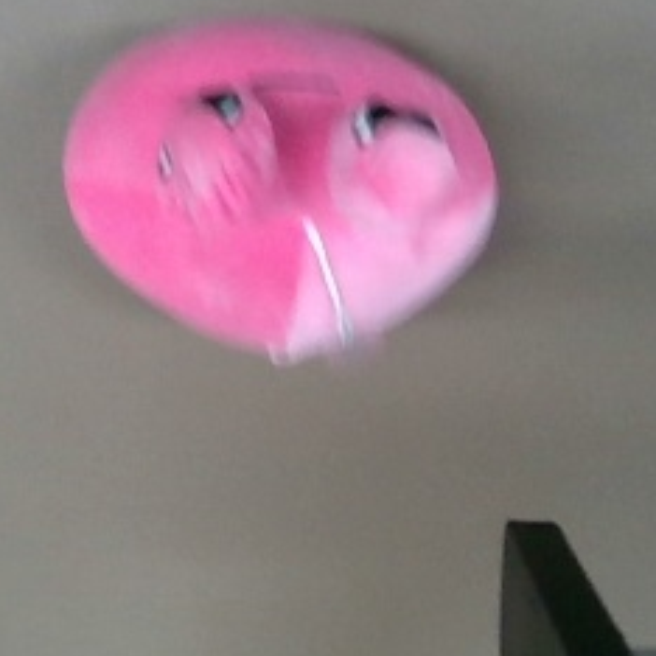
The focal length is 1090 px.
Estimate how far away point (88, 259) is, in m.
0.573
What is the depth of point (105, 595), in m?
0.610
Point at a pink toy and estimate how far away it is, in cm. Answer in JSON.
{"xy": [276, 178], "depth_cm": 41.2}
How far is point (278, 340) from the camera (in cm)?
46.4
